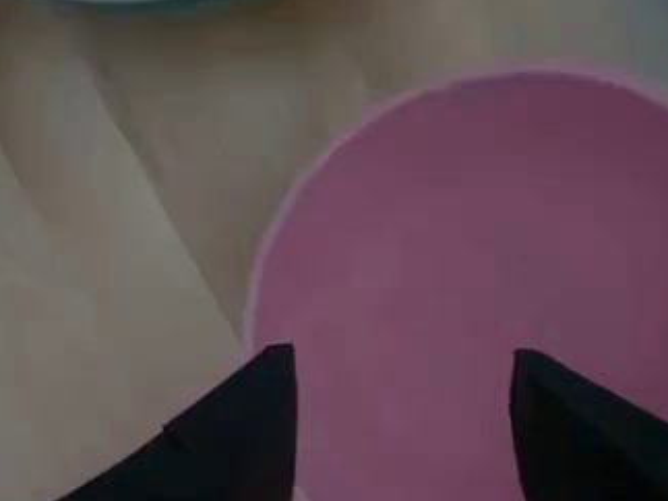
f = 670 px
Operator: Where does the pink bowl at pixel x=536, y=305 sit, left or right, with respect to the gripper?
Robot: right
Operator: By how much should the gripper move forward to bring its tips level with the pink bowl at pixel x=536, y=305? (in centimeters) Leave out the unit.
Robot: 12
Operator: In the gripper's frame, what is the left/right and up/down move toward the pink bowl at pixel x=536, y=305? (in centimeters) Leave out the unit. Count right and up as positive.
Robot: [6, -4]
